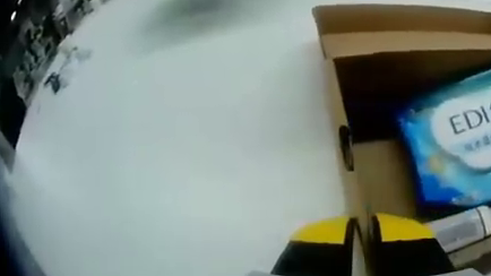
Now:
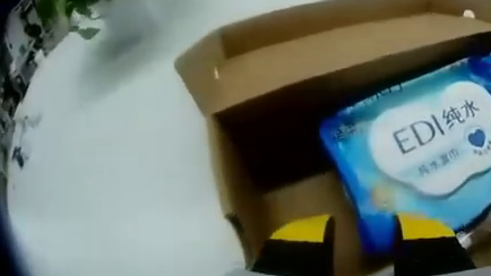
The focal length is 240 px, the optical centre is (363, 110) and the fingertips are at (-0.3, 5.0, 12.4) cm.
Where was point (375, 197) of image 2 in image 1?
[430, 162]
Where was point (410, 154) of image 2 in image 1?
[460, 134]
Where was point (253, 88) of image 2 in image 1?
[365, 50]
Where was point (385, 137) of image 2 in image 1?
[443, 120]
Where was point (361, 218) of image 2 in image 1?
[418, 176]
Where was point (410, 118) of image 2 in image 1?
[464, 107]
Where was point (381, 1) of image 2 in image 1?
[453, 15]
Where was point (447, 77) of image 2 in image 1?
out of view
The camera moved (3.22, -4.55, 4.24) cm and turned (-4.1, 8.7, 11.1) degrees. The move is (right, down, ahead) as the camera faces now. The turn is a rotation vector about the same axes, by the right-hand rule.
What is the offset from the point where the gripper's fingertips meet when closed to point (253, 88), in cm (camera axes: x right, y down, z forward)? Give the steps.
Match in image 1: (365, 50)
Lens distortion: too large to triangulate
Depth by eye ≈ 14.1 cm
Right of the camera ≈ -7.0 cm
Down from the camera ≈ -1.4 cm
Offset = (right, down, depth) - fingertips = (-7.0, -1.4, 14.1) - (-0.3, 5.0, 12.4) = (-6.7, -6.4, 1.7) cm
Between the fingers? no
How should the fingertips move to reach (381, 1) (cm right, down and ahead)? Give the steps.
Match in image 1: (453, 15)
Lens distortion: too large to triangulate
Depth by eye ≈ 29.7 cm
Right of the camera ≈ 2.4 cm
Down from the camera ≈ -14.6 cm
Offset = (right, down, depth) - fingertips = (2.4, -14.6, 29.7) - (-0.3, 5.0, 12.4) = (2.7, -19.6, 17.3) cm
Between the fingers? no
